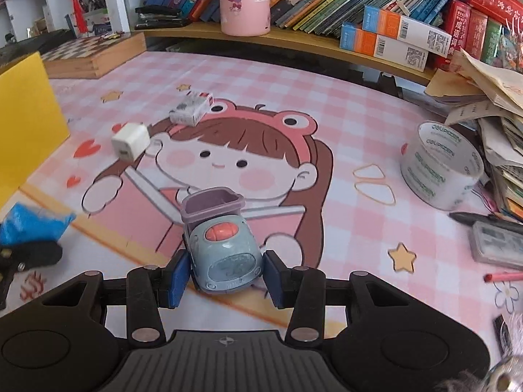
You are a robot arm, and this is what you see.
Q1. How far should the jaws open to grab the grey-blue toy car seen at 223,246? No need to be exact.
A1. About 3 centimeters.

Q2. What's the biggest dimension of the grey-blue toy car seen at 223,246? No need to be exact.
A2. 5 centimeters end to end.

